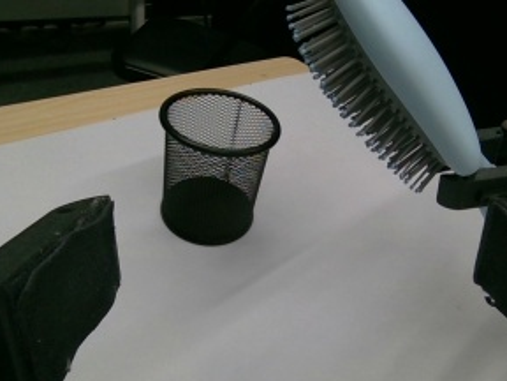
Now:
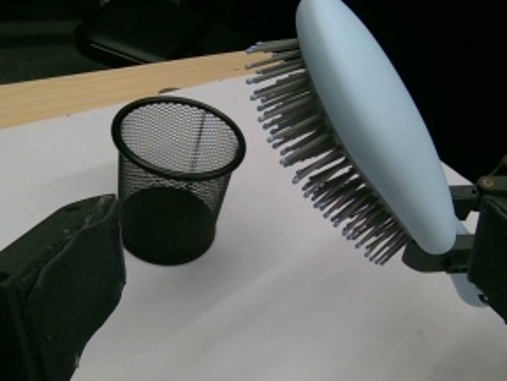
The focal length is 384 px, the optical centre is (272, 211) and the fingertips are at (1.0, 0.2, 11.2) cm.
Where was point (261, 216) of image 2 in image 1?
[296, 198]
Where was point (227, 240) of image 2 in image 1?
[265, 221]
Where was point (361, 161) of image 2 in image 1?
[396, 87]
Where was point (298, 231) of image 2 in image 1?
[332, 210]
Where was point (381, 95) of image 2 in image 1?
[407, 33]
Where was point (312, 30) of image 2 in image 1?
out of view
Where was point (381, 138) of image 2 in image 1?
[409, 68]
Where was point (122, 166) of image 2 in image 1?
[169, 148]
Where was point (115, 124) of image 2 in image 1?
[162, 111]
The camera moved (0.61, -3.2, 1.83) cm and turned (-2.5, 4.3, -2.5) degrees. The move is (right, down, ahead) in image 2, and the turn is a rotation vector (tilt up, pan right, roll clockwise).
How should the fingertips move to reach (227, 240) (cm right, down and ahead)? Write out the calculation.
Match in image 1: (265, 221)
Lens distortion: small
With the camera's turn undone = (265, 221) rotated by (2.5, -4.3, 2.5) degrees = (236, 203)
Shift in y = 203 - 240 = -37 px
Pixels from centre = 203 - 211 = -8 px
Depth = (focal length * move down - pixels from centre * move ahead) / shift = (384 * (-3.2) - (-8) * 1.83) / (-37) = (-1228.8 - (-14.64)) / (-37) = -1214.16 / (-37) = 32.8 cm
Right of the camera = (x - centre x) * depth / focal length = (227 - 272) * 32.8 / 384 = -3.8 cm
Down from the camera = (y - centre y) * depth / focal length = (240 - 211) * 32.8 / 384 = 2.5 cm
Offset = (right, down, depth) - fingertips = (-3.8, 2.5, 32.8) - (1.0, 0.2, 11.2) = (-4.8, 2.3, 21.6) cm
Would the fingertips close on that exact spot? no
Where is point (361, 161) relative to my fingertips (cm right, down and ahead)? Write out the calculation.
Match in image 1: (396, 87)
Lens distortion: small
With the camera's turn undone = (396, 87) rotated by (2.5, -4.3, 2.5) degrees = (372, 76)
Shift in y = 76 - 161 = -85 px
Pixels from centre = 76 - 211 = -135 px
Depth = (focal length * move down - pixels from centre * move ahead) / shift = (384 * (-3.2) - (-135) * 1.83) / (-85) = (-1228.8 - (-247.05)) / (-85) = -981.75 / (-85) = 11.6 cm
Right of the camera = (x - centre x) * depth / focal length = (361 - 272) * 11.6 / 384 = 2.7 cm
Down from the camera = (y - centre y) * depth / focal length = (161 - 211) * 11.6 / 384 = -1.5 cm
Offset = (right, down, depth) - fingertips = (2.7, -1.5, 11.6) - (1.0, 0.2, 11.2) = (1.7, -1.7, 0.4) cm
Would the fingertips close on that exact spot? maybe
